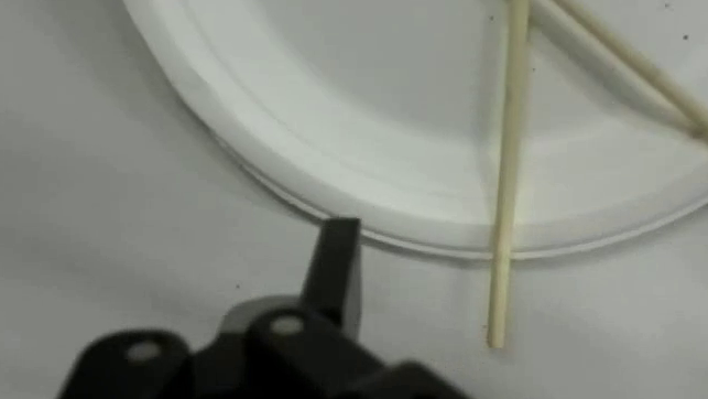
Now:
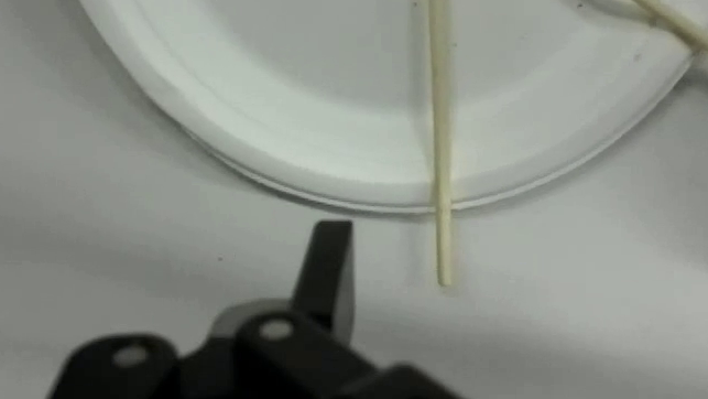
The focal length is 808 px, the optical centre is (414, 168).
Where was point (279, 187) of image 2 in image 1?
[314, 213]
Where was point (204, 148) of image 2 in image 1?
[234, 159]
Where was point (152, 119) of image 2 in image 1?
[179, 121]
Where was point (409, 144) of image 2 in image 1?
[469, 180]
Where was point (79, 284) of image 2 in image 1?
[79, 299]
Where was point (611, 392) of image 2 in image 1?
out of view
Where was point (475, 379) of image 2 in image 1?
out of view
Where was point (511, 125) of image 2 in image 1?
[590, 167]
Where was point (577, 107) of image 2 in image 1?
[671, 154]
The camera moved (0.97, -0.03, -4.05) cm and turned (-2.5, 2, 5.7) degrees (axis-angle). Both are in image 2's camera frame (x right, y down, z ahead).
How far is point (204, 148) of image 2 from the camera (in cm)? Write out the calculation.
Match in image 1: (234, 159)
Lens distortion: small
Without the rotation = (234, 159) rotated by (2.5, -2, -5.7) degrees = (202, 143)
Disparity in y = 143 − 148 = -5 px, too small to triangulate
Estimated depth ≈ 30.7 cm
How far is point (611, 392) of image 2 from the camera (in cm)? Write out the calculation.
Match in image 1: out of view, so can't triangulate
Estimated depth ≈ 34.3 cm
